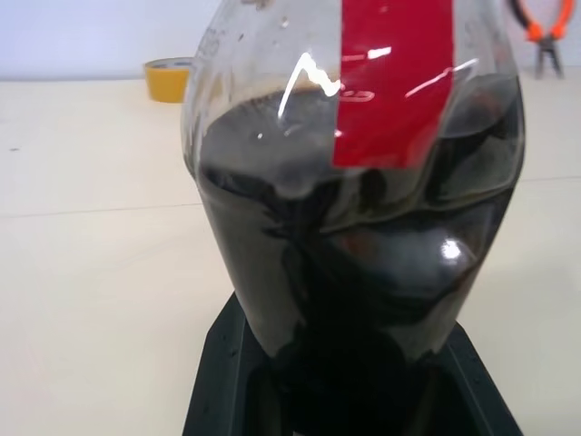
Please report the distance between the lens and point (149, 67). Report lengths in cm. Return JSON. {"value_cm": 42.8}
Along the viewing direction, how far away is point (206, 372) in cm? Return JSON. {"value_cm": 6.3}
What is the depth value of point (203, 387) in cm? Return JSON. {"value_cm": 6.0}
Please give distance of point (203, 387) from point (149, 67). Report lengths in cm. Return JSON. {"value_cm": 45.3}
